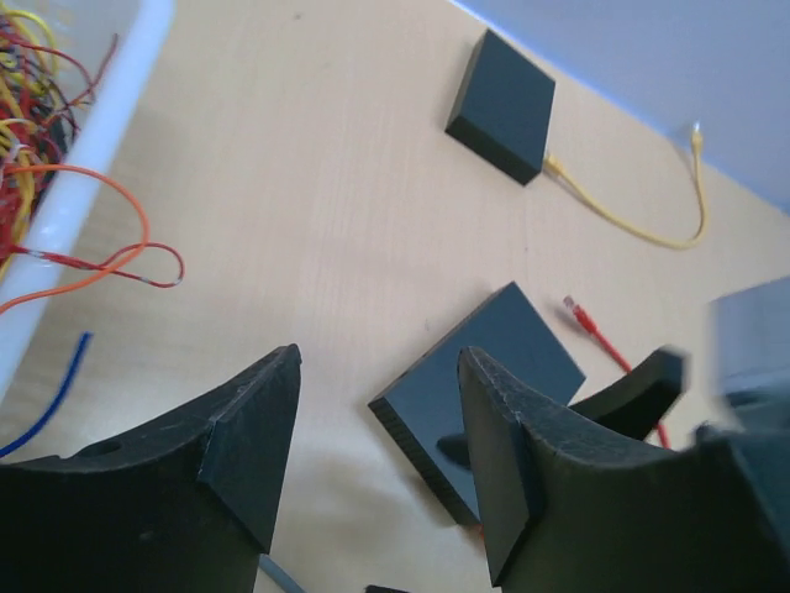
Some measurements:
[request] Which half of the picture (right or left) would you mask so that the part of the white basket @ (83, 25) stays visible?
[reply] Right
[request] Should the camera pan right to bring the white basket @ (83, 25) to the centre of the shot?
[reply] No
[request] Quick one, camera's view: which side of the black switch @ (500, 116) is farther from the gripper, left or right?
[reply] Right
[request] If the robot's rightward approach in the camera view was meant to end in line with the black switch @ (500, 116), which error did it make, overshot or stopped short?
[reply] Stopped short
